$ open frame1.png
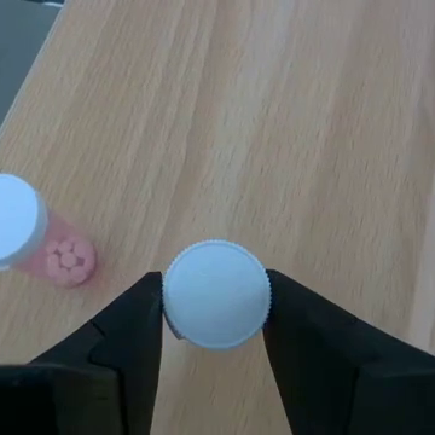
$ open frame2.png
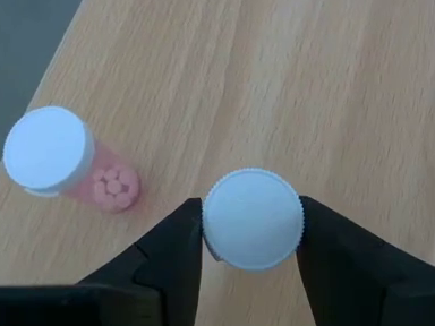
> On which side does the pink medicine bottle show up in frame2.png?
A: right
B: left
B
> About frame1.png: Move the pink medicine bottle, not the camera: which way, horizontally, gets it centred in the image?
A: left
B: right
B
